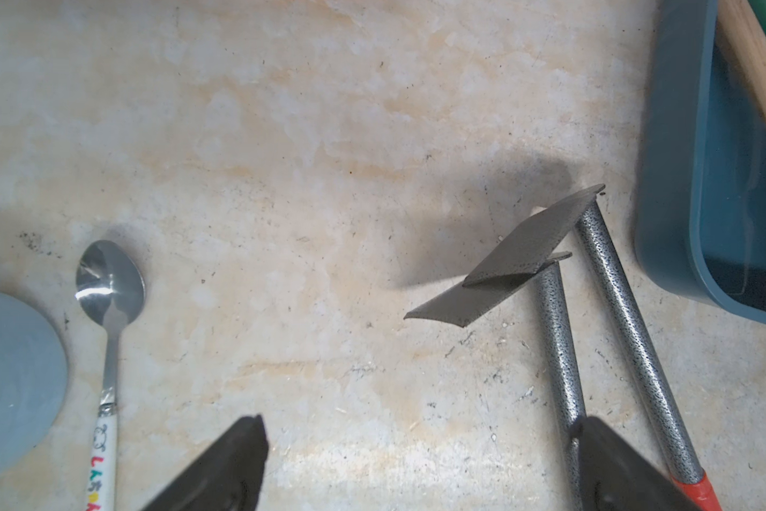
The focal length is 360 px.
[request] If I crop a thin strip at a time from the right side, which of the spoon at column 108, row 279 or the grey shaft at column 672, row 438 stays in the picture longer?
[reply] the spoon
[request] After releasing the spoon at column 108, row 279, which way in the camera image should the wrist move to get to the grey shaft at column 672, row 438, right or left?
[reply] right
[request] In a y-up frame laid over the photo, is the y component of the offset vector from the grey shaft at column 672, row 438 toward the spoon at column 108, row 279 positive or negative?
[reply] positive
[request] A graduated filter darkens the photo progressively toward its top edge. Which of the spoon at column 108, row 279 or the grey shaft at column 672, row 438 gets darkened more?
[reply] the spoon
